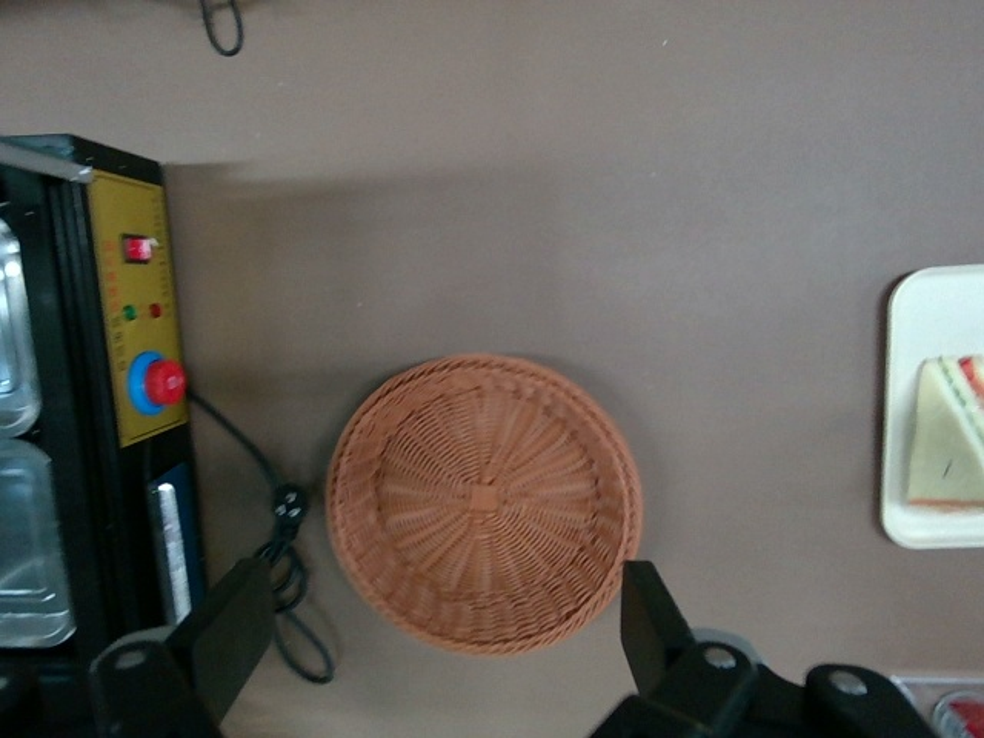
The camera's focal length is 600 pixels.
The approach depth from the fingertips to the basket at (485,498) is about 40.8 centimeters.
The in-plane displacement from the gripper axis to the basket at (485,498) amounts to 0.4 centimeters right and 13.7 centimeters down.
